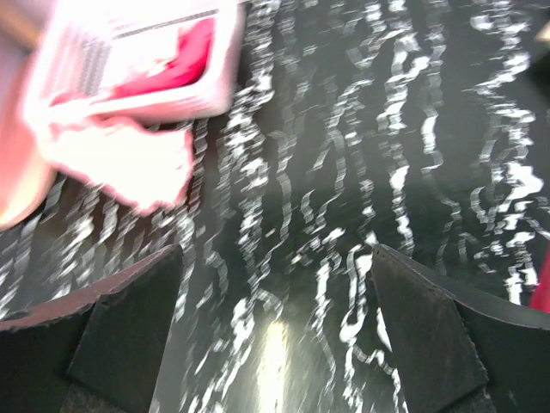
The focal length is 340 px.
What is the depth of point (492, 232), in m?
0.347
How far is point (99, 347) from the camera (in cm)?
8.3
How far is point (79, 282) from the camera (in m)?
0.507
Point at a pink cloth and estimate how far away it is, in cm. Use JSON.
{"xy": [140, 167], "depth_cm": 46.9}
